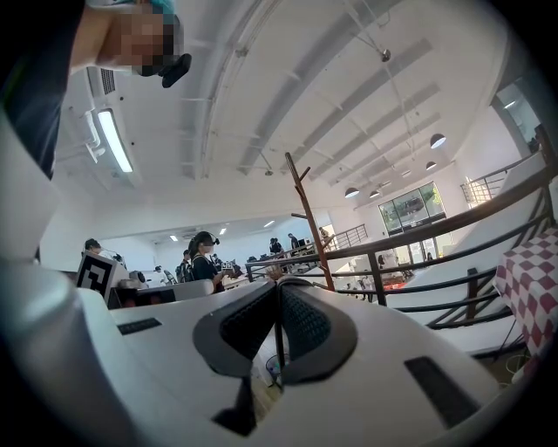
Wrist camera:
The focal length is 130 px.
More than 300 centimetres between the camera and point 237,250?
yep
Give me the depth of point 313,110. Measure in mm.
approx. 2496 millimetres
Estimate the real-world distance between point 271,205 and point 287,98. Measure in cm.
approx. 303.4 centimetres
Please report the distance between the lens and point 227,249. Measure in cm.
approx. 463.5 centimetres
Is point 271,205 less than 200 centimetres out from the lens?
nope
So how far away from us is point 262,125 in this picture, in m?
approx. 2.585 metres
